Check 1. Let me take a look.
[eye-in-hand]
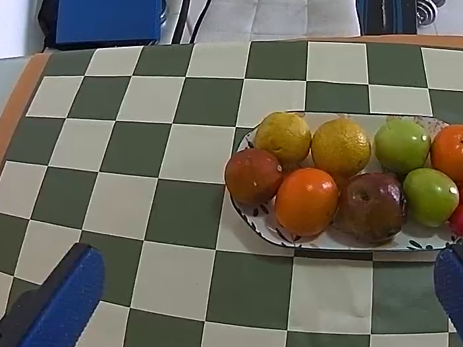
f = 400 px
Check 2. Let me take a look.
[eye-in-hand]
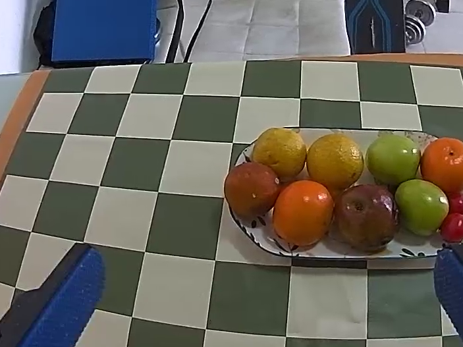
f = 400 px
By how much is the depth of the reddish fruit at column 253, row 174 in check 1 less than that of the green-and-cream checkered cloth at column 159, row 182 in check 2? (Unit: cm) 10.0 centimeters.
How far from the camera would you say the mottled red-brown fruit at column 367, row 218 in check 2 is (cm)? About 35.8 centimeters.
